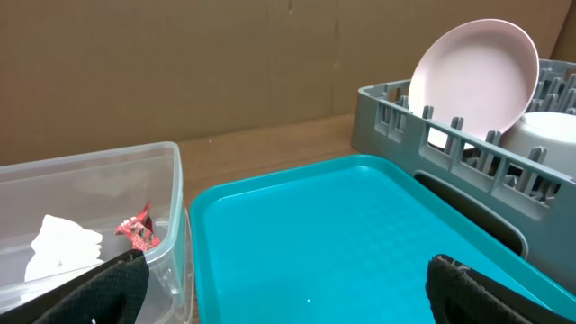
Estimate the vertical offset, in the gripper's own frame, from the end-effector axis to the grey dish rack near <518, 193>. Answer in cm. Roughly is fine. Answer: down by 8cm
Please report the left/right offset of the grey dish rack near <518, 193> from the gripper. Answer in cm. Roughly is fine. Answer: right by 23cm
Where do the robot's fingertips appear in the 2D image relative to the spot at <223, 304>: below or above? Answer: above
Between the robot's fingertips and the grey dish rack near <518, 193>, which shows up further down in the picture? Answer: the robot's fingertips
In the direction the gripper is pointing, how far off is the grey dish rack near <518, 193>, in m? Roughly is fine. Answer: about 0.17m
